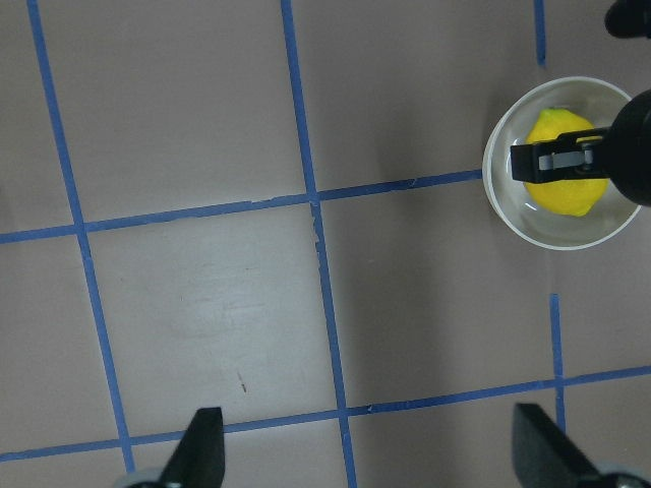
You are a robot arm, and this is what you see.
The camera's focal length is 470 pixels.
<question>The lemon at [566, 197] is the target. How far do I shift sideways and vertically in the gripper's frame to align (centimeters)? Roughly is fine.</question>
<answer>Right 20 centimeters, up 7 centimeters</answer>
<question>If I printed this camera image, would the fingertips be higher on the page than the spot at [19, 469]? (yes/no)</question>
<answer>Yes</answer>
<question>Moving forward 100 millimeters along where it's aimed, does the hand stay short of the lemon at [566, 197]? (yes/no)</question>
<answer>Yes</answer>
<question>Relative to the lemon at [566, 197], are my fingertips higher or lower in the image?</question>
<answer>Lower</answer>
